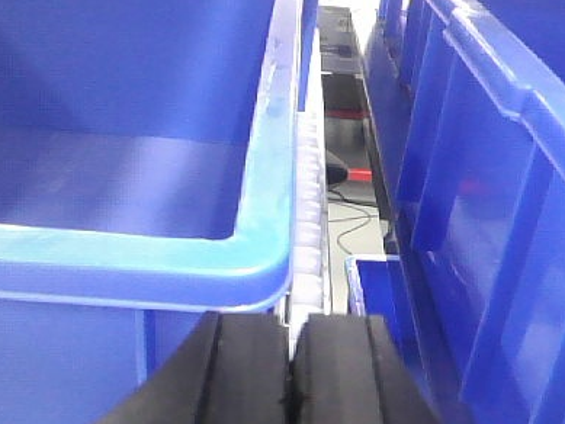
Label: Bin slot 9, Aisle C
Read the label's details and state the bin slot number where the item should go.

Slot 9

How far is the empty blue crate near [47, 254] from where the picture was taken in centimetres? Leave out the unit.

19.5

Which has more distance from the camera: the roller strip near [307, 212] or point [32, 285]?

roller strip near [307, 212]

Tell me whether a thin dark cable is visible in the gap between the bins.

Yes, a thin dark cable is visible in the gap.

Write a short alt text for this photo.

Gripper facing blue plastic bins with a narrow gap between them

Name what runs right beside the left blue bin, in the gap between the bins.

A white strip that looks like rollers

